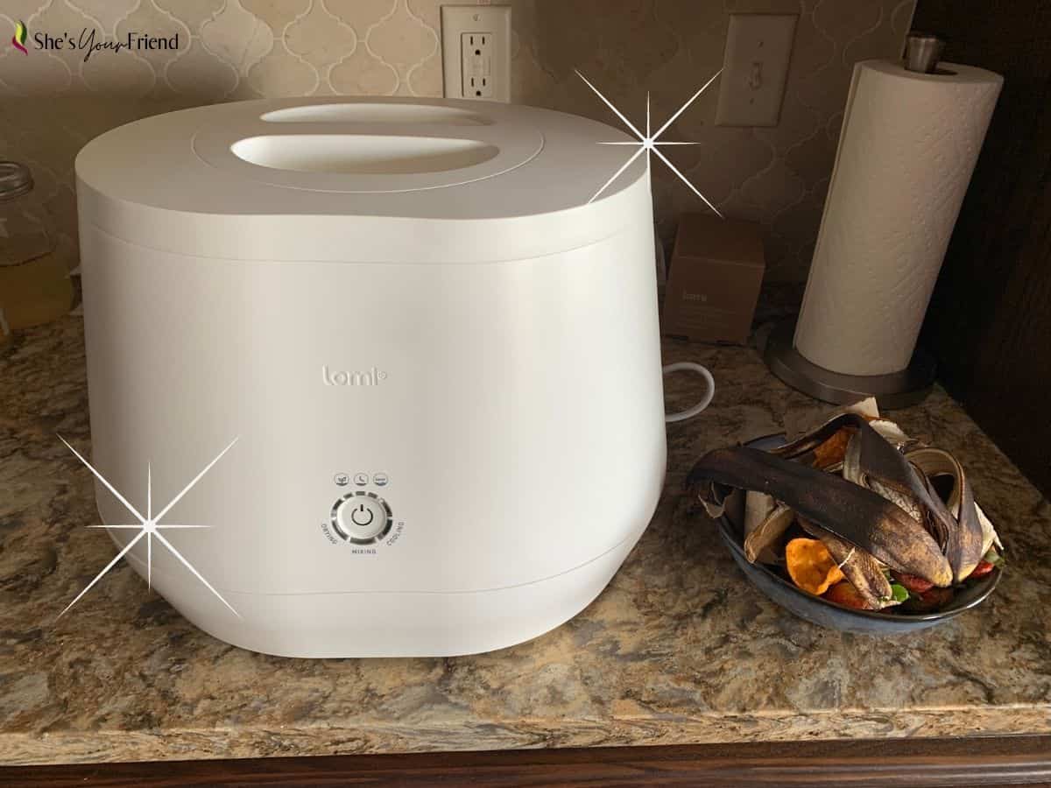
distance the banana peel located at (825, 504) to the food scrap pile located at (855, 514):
2.0 cm
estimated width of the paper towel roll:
10.6 cm
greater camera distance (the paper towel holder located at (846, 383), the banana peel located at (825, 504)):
the paper towel holder
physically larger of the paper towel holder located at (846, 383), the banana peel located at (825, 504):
the paper towel holder
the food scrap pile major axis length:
21.7 cm
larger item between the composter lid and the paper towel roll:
the composter lid
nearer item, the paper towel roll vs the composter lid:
the composter lid
